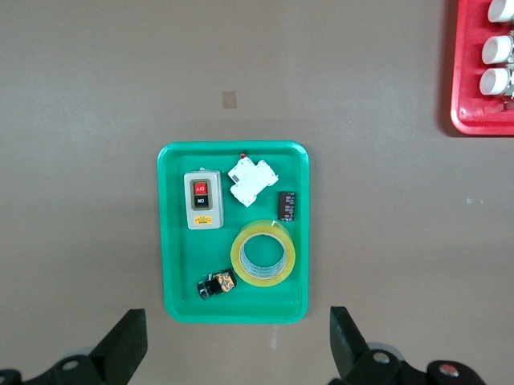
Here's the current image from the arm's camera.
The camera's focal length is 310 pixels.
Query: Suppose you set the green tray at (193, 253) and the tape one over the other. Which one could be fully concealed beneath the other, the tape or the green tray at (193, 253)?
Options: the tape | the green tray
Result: the tape
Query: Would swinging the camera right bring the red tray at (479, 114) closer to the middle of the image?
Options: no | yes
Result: yes
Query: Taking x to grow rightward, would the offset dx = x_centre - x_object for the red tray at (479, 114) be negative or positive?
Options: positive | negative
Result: negative
